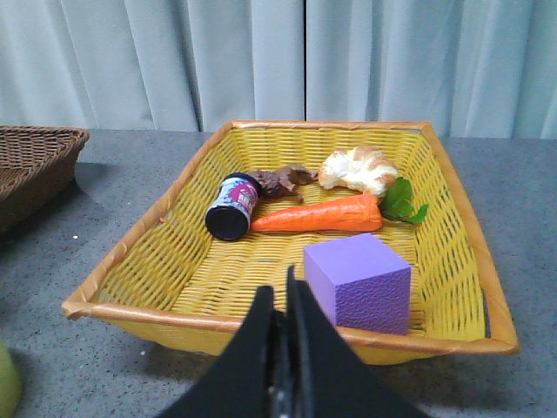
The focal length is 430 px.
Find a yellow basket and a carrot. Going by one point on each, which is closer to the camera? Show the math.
Yellow basket: at (177, 286), depth ≈ 38.9 cm
Carrot: at (354, 212), depth ≈ 45.6 cm
Depths: 38.9 < 45.6
Answer: yellow basket
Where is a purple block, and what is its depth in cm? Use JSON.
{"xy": [357, 278], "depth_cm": 29.2}
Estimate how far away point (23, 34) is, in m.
0.749
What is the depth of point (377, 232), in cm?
46.5
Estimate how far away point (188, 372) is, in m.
0.330
